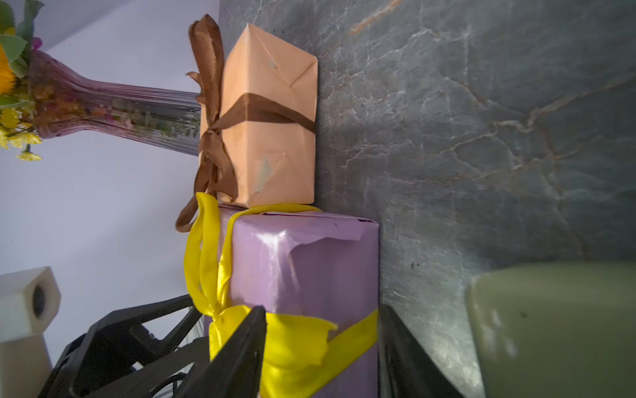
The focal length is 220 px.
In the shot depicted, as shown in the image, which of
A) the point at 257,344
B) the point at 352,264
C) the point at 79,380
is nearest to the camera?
the point at 257,344

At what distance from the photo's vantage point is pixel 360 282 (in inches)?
5.16

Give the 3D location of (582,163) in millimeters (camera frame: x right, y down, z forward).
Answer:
(98, -10, 83)

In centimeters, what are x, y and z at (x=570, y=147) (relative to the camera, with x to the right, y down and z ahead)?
(9.6, -1.6, 8.5)

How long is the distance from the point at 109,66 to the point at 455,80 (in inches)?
22.42

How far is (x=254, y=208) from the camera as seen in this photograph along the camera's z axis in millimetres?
151

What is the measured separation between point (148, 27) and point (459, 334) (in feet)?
2.046

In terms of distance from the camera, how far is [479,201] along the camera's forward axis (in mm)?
107

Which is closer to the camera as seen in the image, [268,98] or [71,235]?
[268,98]

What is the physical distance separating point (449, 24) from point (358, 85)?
62 mm

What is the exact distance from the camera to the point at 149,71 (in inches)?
17.40

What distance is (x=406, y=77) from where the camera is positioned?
13.6cm

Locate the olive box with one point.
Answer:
(551, 327)

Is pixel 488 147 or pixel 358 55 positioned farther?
pixel 358 55

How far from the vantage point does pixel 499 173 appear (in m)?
0.101

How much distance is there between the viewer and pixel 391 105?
0.472 ft

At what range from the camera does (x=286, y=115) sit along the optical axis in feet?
0.566
